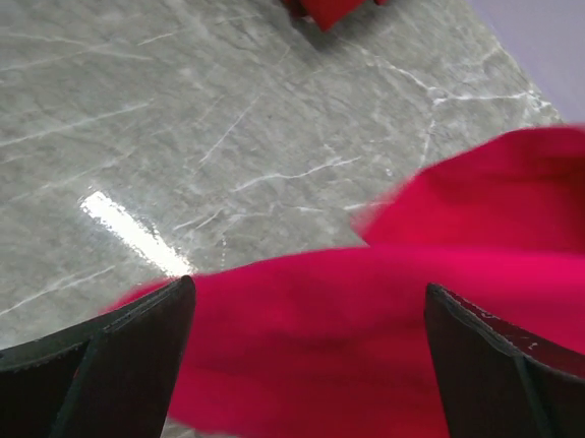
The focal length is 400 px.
Where does the crimson cloth at [262, 380] sit, left or right, with respect to the gripper?
Options: left | right
left
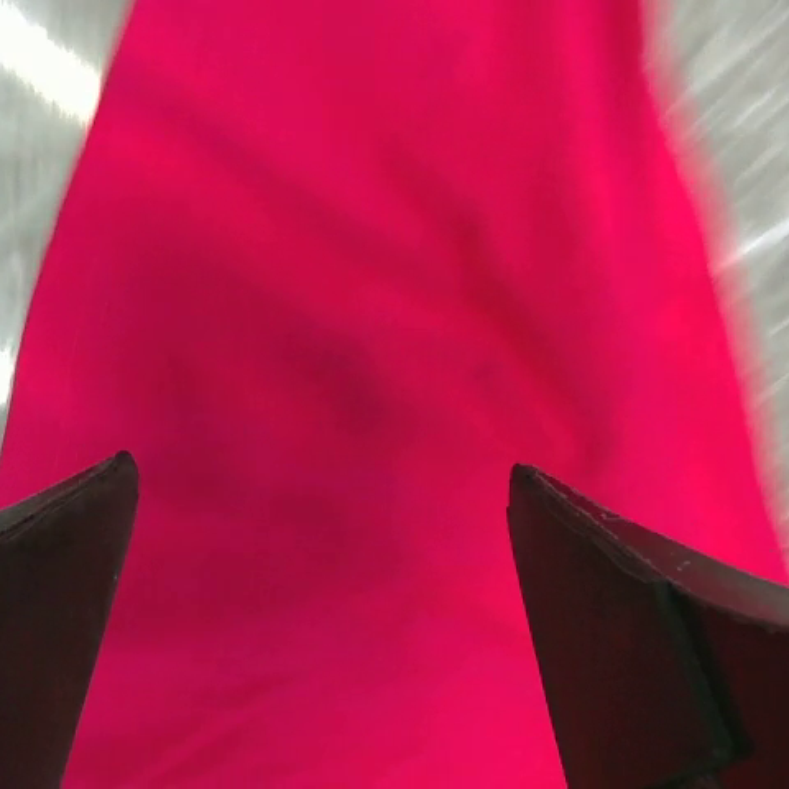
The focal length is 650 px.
Where does the crimson cloth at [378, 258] sit, left or right, with respect to the gripper?
Options: left | right
right
